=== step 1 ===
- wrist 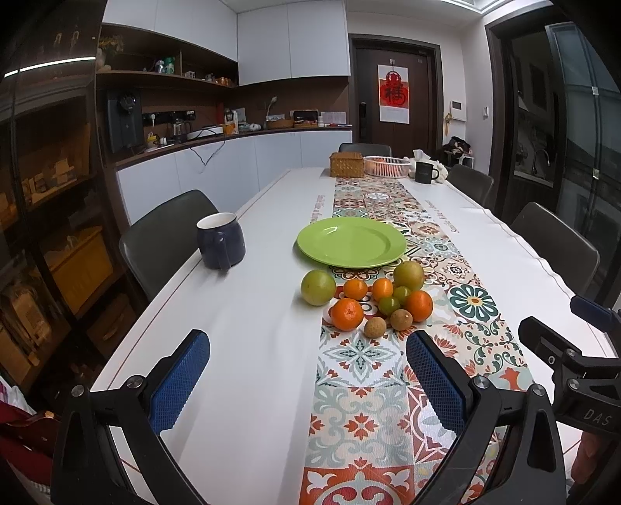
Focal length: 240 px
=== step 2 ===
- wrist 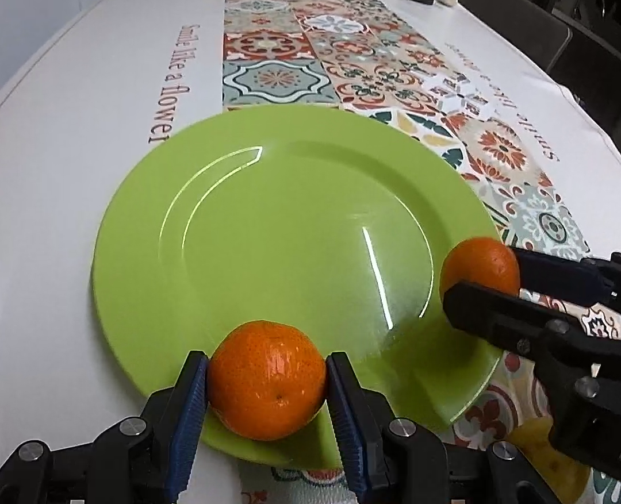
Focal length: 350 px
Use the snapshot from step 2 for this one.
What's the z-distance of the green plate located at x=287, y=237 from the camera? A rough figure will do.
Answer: 184 millimeters, roughly.
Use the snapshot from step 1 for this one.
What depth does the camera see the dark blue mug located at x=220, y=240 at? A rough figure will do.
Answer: Its depth is about 376 millimeters.
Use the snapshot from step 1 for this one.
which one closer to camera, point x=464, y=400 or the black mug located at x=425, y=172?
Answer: Point x=464, y=400 is closest.
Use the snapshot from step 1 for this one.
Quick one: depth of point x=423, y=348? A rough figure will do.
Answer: Looks like 90 millimeters.
